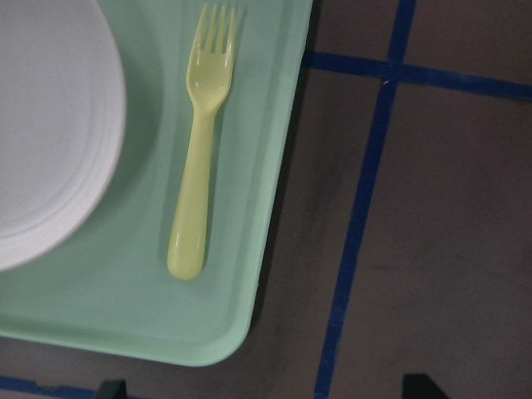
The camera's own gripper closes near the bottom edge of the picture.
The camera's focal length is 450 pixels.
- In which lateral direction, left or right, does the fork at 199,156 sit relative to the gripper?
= left
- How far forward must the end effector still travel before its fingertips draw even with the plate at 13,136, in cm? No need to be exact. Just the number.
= 11
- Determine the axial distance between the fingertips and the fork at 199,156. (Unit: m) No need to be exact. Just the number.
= 0.11
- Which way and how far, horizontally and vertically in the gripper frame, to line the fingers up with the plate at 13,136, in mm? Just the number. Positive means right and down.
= -139, -98
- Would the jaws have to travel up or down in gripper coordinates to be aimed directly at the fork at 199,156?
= up
